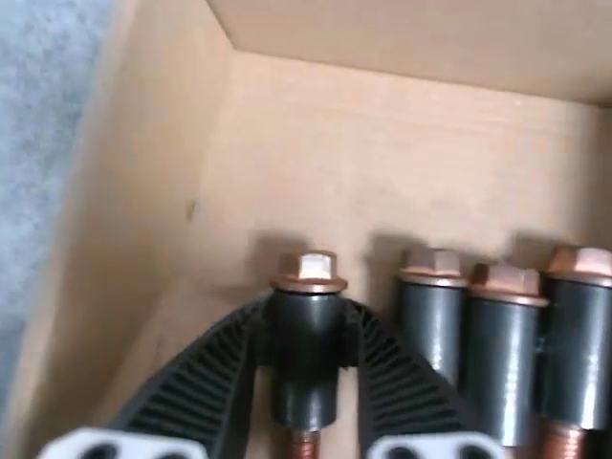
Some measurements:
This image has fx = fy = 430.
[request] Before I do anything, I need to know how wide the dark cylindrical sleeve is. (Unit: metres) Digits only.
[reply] 0.017
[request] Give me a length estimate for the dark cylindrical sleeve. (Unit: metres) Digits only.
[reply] 0.032
